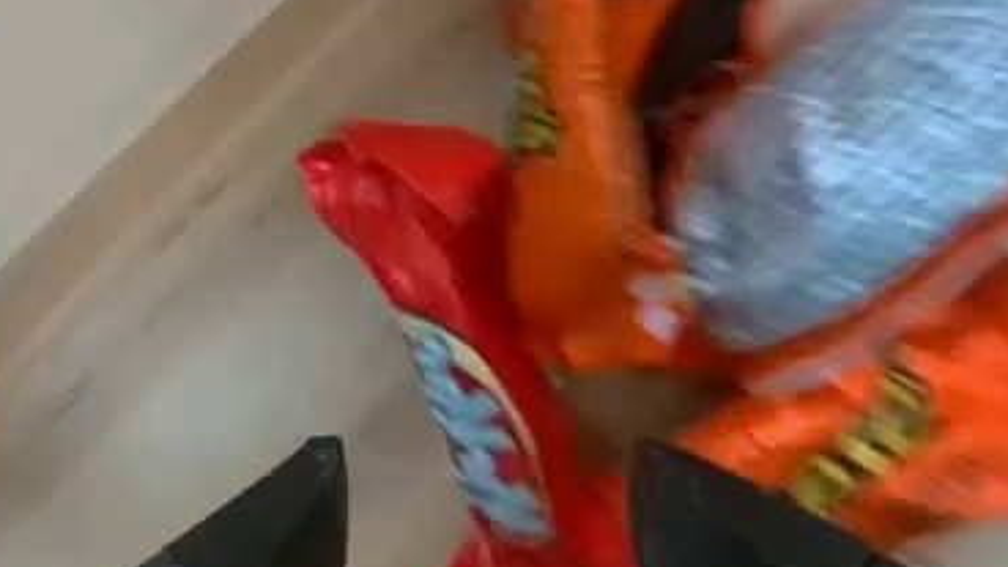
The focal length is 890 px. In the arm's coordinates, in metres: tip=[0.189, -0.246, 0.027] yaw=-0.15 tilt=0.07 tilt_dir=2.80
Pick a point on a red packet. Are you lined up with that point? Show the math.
Red packet: pixel (469, 412)
Where the gripper would land: (490, 428)
Offset right in the picture ≈ -0.002 m
Offset up in the picture ≈ 0.002 m
Picture right, in the arm's axes = (cos(yaw), sin(yaw)) = (cos(-0.15), sin(-0.15)) = (0.989, -0.149)
Picture up, in the arm's axes = (-sin(yaw), cos(yaw)) = (0.149, 0.989)
Move = offset right · picture right + offset up · picture up = -0.002 · (0.989, -0.149) + 0.002 · (0.149, 0.989) = (-0.002, 0.002) m
New position = tip + move = (0.189, -0.246) + (-0.002, 0.002) = (0.187, -0.244) m
Distance to move = √((-0.002)² + 0.002²) = 0.003 m
Lined up (within 0.02 m)? 0.003 < 0.02, so yes
